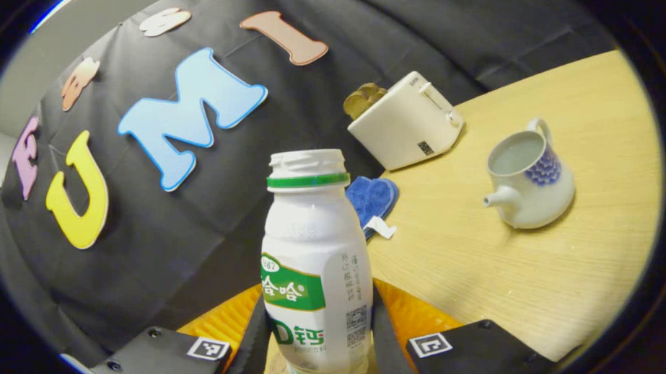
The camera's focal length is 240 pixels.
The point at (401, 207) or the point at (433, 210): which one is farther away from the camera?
the point at (401, 207)
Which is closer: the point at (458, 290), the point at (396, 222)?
the point at (458, 290)
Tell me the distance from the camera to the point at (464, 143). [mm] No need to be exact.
about 387 mm
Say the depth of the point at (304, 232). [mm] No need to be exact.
about 88 mm
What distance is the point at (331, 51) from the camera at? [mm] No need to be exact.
about 604 mm
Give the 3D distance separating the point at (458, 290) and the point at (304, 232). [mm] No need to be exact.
about 183 mm
